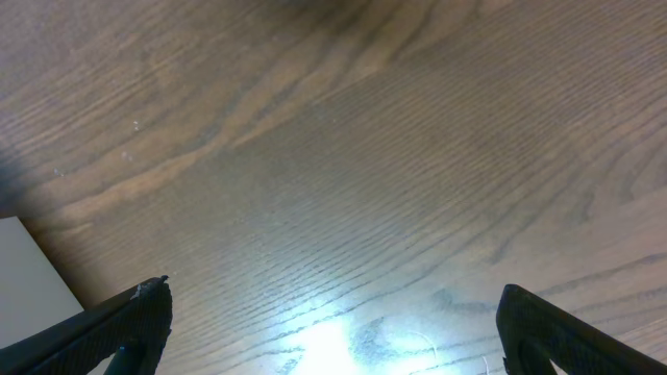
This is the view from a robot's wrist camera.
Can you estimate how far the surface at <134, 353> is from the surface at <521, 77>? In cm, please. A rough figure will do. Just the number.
29
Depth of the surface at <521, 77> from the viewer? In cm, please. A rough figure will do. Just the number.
26
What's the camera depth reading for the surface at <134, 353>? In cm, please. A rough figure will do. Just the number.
8
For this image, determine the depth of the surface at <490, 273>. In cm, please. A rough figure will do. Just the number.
27
